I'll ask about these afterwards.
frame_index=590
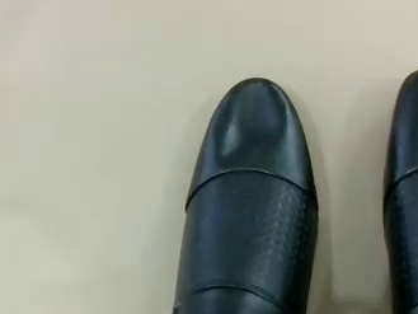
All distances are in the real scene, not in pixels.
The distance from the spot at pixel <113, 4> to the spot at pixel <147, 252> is 213 mm.
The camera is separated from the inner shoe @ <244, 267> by 232 mm.
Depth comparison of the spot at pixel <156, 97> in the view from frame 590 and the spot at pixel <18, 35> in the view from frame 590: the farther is the spot at pixel <18, 35> in the view from frame 590.
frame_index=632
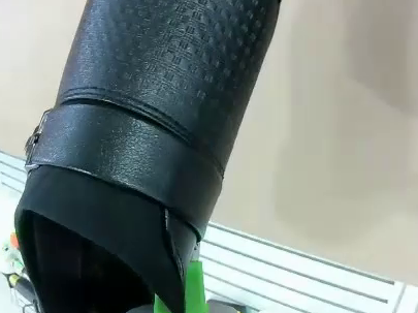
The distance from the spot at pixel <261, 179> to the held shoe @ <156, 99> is 270 mm.
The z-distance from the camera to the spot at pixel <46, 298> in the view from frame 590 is 346 mm.
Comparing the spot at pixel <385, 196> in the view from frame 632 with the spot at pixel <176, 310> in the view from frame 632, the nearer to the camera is the spot at pixel <176, 310> in the view from frame 632.
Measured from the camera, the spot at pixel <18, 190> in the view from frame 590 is 375 mm away.
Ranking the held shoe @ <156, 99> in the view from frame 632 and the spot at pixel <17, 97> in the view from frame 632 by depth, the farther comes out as the spot at pixel <17, 97> in the view from frame 632.
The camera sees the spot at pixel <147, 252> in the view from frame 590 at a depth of 327 mm.
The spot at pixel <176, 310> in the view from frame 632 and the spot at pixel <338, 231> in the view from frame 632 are 265 mm apart.
